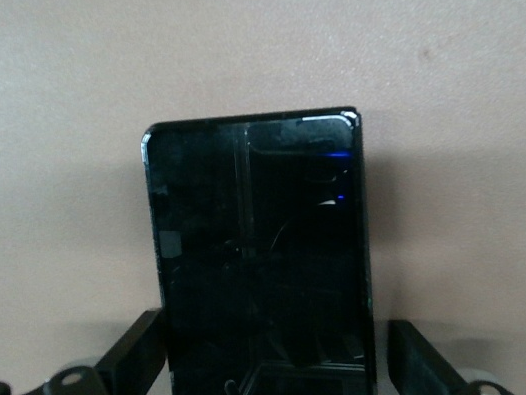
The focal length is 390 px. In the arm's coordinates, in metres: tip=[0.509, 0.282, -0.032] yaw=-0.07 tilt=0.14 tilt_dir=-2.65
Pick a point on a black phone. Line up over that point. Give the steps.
Black phone: pixel (257, 196)
Where the gripper would land: (279, 321)
Gap right in the picture ≈ 0.003 m
Gap up in the picture ≈ 0.062 m
Picture right, in the arm's axes = (cos(yaw), sin(yaw)) = (cos(-0.07), sin(-0.07)) = (0.998, -0.070)
Picture up, in the arm's axes = (-sin(yaw), cos(yaw)) = (0.070, 0.998)
Move = gap right × picture right + gap up × picture up = 0.003 × (0.998, -0.070) + 0.062 × (0.070, 0.998) = (0.007, 0.062) m
Target = tip + move = (0.509, 0.282) + (0.007, 0.062) = (0.516, 0.344) m
Length of the move = √(0.007² + 0.062²) = 0.062 m
Lined up to begin with (within 0.02 m)? 0.062 ≥ 0.02, so no
